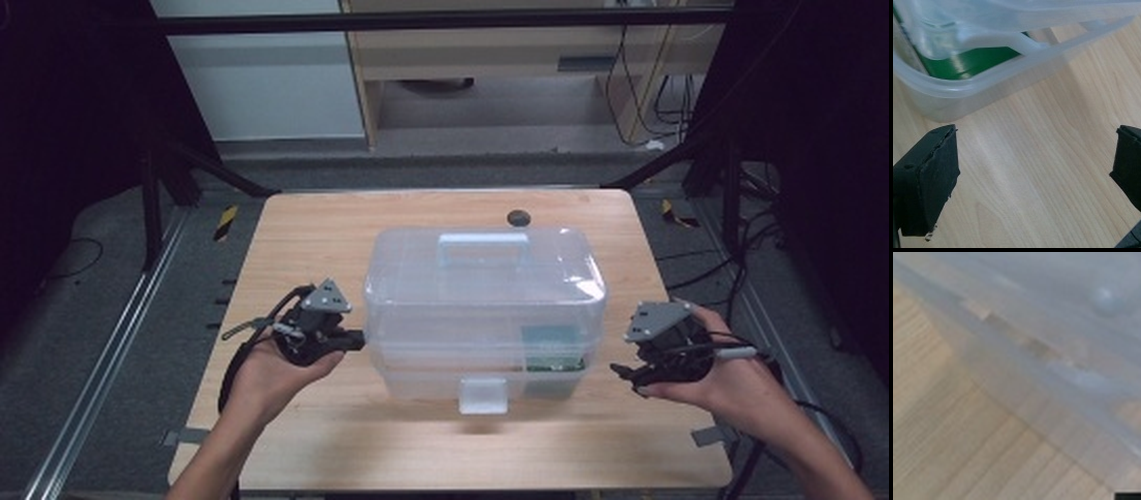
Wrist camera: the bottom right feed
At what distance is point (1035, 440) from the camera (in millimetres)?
249

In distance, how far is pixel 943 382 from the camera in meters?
0.27

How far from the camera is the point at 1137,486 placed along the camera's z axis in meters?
0.23

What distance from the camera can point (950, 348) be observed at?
0.923 feet

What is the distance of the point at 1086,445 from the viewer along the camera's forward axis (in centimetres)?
23.9

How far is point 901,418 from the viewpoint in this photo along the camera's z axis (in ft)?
0.88

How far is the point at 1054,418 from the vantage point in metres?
0.25

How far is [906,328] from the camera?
29.3 centimetres
